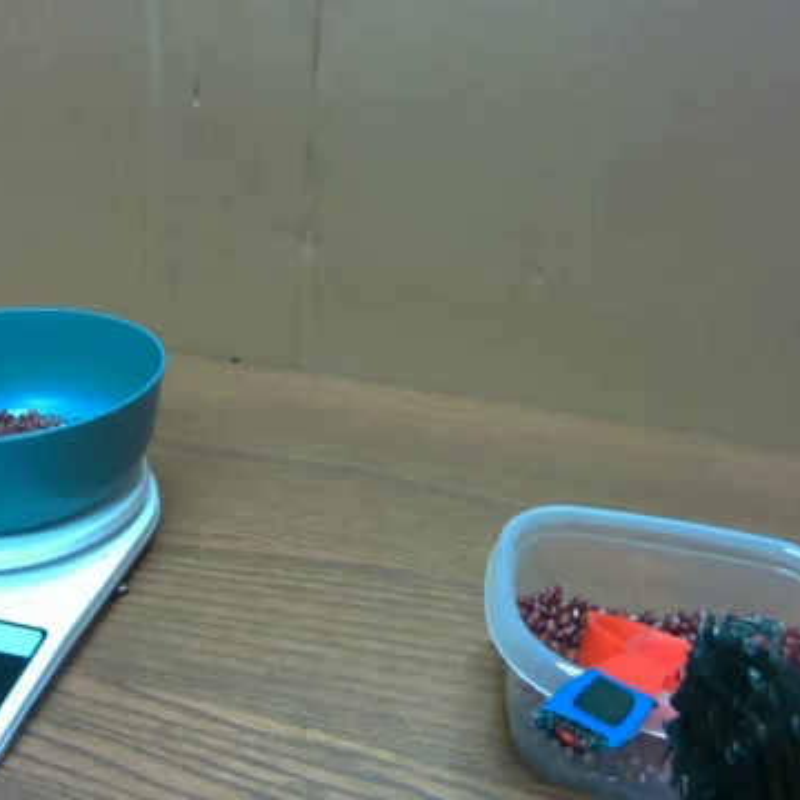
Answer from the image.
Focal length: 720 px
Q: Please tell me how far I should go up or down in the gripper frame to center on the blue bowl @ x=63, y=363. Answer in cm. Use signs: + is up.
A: -9.7
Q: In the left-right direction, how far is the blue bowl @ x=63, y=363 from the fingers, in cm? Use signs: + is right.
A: -17.4
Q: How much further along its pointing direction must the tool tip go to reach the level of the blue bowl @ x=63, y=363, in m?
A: 0.347
